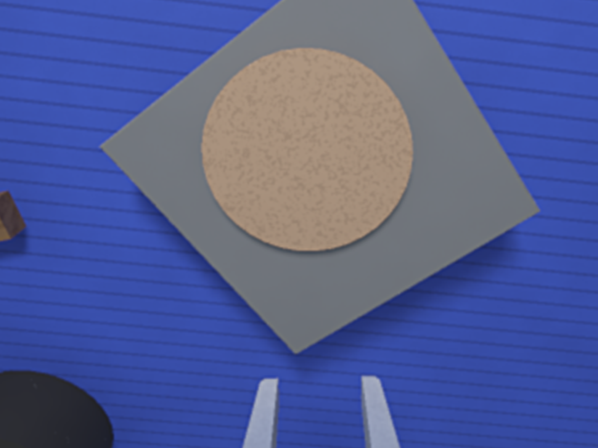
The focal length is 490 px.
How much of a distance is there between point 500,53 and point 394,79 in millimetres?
67

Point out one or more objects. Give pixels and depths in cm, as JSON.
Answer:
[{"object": "coaster", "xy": [307, 150], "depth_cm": 19.8}, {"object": "box", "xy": [436, 196], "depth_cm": 20.9}]

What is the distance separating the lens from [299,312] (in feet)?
0.782

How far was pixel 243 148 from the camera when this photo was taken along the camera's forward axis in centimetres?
19.9

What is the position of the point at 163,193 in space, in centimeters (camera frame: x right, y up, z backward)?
(-5.8, 1.3, -21.4)

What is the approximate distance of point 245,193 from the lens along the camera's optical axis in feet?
0.683

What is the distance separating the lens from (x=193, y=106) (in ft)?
0.647

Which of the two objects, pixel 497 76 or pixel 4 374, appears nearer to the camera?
pixel 497 76

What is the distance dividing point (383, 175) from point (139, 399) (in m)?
0.223

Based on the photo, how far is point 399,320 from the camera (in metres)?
0.287

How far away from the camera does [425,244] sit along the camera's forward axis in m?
0.219

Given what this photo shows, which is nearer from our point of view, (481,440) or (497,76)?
(497,76)

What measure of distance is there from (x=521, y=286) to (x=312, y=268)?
12.9cm

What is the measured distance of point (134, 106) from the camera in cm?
23.9

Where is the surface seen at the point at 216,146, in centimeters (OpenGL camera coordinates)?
(-3.3, 3.1, -20.0)

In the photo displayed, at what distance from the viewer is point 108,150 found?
8.15 inches

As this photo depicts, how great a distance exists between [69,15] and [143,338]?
0.179 m
